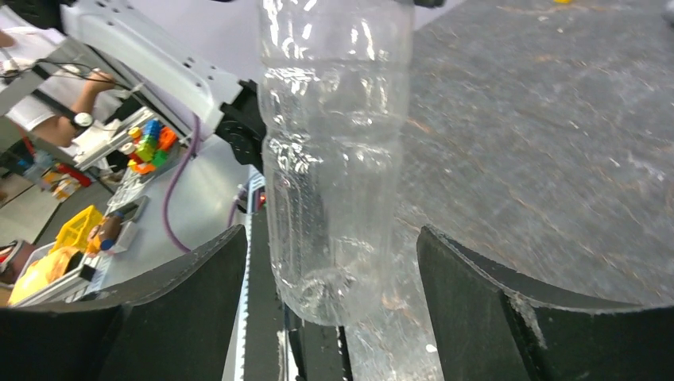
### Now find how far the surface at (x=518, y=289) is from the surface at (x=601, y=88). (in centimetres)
I get 39.0 cm.

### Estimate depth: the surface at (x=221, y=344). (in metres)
Approximately 0.115 m.

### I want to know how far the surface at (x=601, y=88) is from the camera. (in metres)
Somewhere near 0.358 m.

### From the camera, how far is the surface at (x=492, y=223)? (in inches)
About 12.8 in.

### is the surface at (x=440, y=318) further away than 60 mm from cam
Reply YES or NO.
YES

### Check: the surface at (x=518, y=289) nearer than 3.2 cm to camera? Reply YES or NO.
NO

